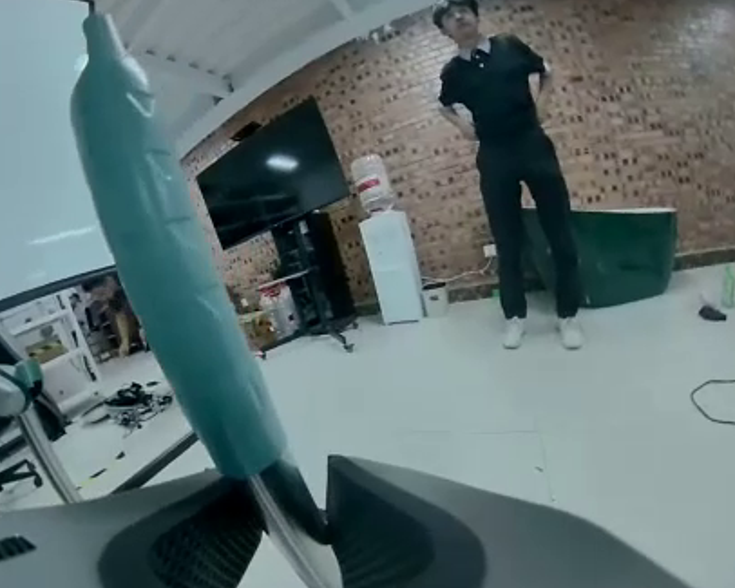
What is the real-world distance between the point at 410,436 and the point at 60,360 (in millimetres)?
2871

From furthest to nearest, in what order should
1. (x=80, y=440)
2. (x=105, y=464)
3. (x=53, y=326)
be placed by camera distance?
(x=53, y=326) > (x=80, y=440) > (x=105, y=464)

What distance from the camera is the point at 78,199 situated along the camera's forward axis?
346 mm

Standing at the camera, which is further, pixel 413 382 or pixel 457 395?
pixel 413 382

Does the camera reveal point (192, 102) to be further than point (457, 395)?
Yes

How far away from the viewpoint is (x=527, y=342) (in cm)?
127.2

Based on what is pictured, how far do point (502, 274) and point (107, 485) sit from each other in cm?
208.4

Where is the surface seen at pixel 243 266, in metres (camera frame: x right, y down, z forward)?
(-1.240, -0.299, 2.594)

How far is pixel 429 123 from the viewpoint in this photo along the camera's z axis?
1.85 meters

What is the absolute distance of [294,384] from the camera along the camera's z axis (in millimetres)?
1425

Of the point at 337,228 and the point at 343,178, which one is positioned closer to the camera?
the point at 343,178

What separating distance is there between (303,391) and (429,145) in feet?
6.02

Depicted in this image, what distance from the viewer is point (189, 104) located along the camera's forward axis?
2154 millimetres

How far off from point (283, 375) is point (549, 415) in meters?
1.36

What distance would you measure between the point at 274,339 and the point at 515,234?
178.9cm

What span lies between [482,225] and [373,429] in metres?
1.60

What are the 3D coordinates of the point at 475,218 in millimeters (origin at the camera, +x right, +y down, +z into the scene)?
(767, -537, 1945)

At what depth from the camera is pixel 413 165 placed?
197.1 cm

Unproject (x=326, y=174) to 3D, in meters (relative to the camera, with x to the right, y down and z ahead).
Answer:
(-0.217, -0.702, 1.552)

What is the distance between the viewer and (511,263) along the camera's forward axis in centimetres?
128.1

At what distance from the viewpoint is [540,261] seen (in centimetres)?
160.9

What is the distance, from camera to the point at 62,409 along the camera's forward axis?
4.568ft

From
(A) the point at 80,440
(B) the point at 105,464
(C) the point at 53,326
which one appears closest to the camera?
(B) the point at 105,464
